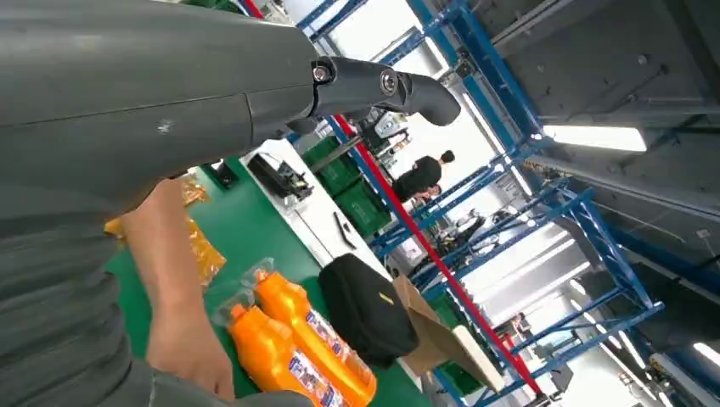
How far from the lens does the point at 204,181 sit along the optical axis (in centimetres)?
67.0
